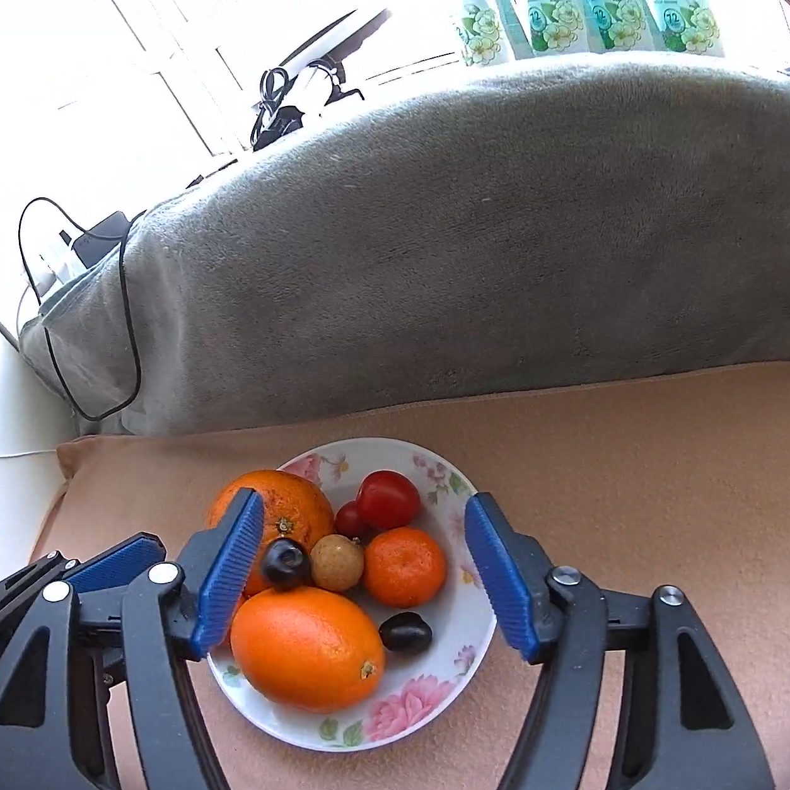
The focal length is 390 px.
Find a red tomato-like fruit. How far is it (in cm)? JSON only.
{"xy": [388, 499], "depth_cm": 19.1}
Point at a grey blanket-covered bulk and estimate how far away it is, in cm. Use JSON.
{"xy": [541, 223], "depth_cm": 13.8}
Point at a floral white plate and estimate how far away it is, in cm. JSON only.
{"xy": [415, 690], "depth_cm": 13.6}
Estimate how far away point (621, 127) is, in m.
0.094
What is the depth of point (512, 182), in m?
0.128
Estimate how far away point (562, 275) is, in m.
0.154
